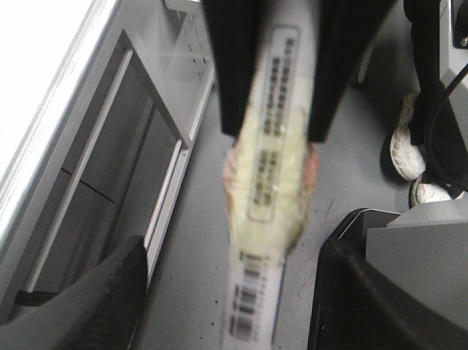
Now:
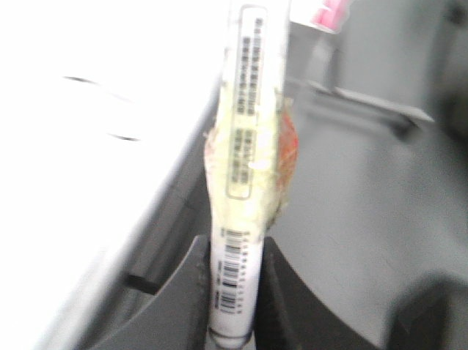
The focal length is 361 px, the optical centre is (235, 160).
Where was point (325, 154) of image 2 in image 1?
hidden
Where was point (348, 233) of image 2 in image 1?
hidden
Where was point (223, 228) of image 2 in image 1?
moved
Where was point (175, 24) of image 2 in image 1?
[3, 10]
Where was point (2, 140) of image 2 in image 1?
out of view
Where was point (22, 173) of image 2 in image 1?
out of view
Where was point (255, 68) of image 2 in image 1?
moved
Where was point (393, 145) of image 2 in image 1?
hidden
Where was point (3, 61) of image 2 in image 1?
out of view
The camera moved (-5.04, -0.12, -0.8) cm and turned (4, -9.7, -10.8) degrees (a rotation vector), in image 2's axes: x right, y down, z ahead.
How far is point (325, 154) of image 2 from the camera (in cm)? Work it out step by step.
Same point in image 1: hidden, so can't triangulate
Depth by eye ≈ 120.5 cm
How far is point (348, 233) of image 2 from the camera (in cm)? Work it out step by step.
Same point in image 1: hidden, so can't triangulate
Depth by eye ≈ 106.9 cm
